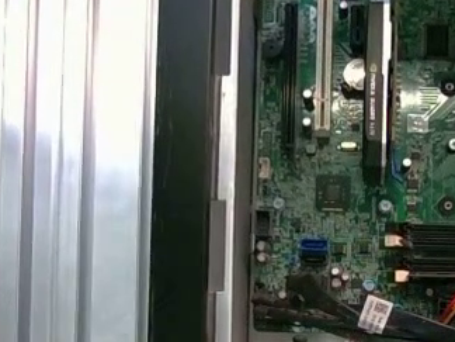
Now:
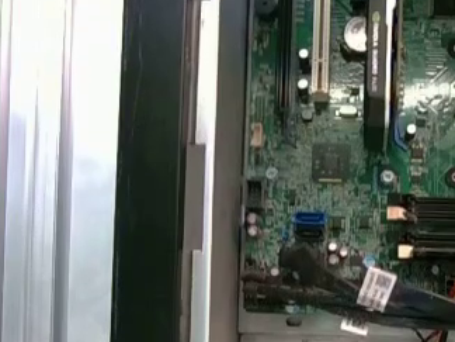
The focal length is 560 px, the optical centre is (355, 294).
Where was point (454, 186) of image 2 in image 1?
[446, 214]
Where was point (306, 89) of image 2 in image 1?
[310, 126]
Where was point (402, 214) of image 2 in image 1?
[398, 241]
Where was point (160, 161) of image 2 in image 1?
[188, 216]
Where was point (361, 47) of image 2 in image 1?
[360, 86]
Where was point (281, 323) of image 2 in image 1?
[288, 340]
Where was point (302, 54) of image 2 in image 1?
[306, 94]
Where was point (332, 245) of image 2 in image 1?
[334, 270]
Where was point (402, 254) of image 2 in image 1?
[398, 278]
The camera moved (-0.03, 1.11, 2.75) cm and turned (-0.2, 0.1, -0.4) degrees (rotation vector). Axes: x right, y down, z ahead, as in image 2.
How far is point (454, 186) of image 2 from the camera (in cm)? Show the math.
Match in image 1: (446, 214)
Lens distortion: small
With the camera's turn undone = (446, 214) rotated by (0.2, -0.1, 0.4) degrees = (446, 213)
Disparity in y = 213 − 186 = 27 px
Pixels from centre = 213 − 294 = -81 px
Depth = (focal length × move down − pixels from centre × move ahead) / disparity = (560 × 1.11 − (-81) × 2.75) / 27 = (621.6 − (-222.75)) / 27 = 844.35 / 27 = 31.3 cm
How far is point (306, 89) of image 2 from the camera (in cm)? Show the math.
Match in image 1: (310, 126)
Lens distortion: small
With the camera's turn undone = (310, 126) rotated by (0.2, -0.1, 0.4) degrees = (310, 124)
Disparity in y = 124 − 89 = 35 px
Pixels from centre = 124 − 294 = -170 px
Depth = (focal length × move down − pixels from centre × move ahead) / disparity = (560 × 1.11 − (-170) × 2.75) / 35 = (621.6 − (-467.5)) / 35 = 1089.1 / 35 = 31.1 cm
